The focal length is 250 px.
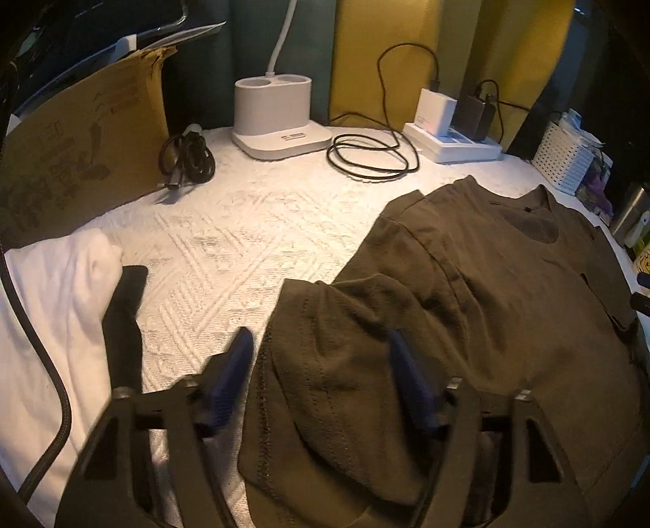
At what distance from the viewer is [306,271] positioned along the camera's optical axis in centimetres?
15.2

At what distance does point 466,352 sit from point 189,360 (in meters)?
0.150

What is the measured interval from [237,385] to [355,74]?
338mm

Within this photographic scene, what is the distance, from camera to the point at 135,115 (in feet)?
0.409

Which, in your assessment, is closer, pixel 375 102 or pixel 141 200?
pixel 141 200

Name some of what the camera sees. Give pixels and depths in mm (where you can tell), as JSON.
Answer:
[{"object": "cardboard box", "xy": [73, 163]}, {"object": "shirt", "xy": [508, 284], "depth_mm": 157}, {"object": "white cloth", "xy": [53, 305]}, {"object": "black strap", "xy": [122, 317], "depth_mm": 107}]

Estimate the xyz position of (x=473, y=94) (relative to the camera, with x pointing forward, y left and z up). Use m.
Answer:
(0.247, -0.218, 0.253)

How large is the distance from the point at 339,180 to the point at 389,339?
0.520ft

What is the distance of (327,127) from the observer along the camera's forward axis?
0.298 m

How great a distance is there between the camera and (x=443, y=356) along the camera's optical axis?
112 millimetres

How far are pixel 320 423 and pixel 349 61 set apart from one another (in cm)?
34.7

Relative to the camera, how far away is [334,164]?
0.227 metres

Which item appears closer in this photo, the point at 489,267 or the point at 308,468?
the point at 308,468

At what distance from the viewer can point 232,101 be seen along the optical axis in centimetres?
24.1

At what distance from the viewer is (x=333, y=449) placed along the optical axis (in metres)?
0.077

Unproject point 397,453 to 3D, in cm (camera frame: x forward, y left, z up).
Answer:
(7.8, -3.0, -7.5)

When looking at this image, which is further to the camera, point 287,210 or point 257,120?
point 257,120

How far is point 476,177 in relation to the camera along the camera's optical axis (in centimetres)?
26.4
